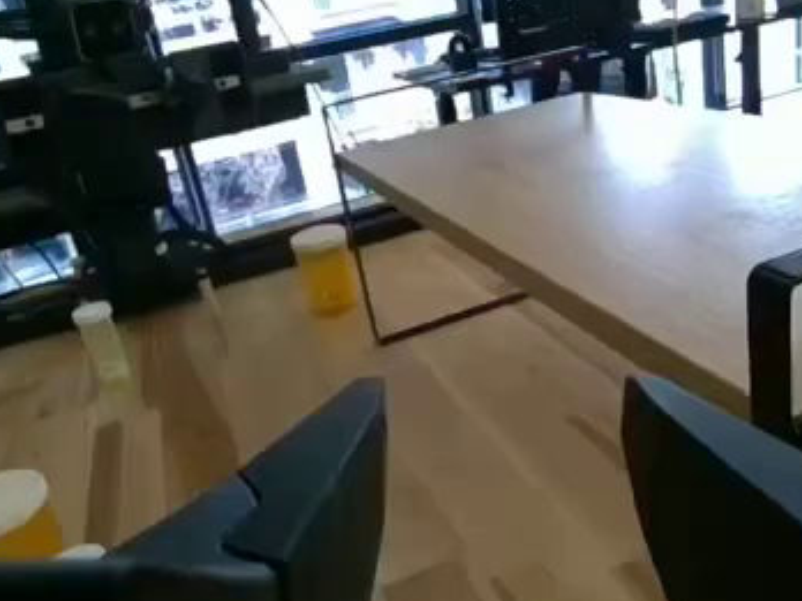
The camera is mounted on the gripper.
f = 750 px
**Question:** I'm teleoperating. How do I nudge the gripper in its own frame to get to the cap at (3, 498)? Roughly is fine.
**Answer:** Left: 21 centimetres; down: 15 centimetres; forward: 18 centimetres.

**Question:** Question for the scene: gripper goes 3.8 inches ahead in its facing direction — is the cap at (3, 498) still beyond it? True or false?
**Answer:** True.

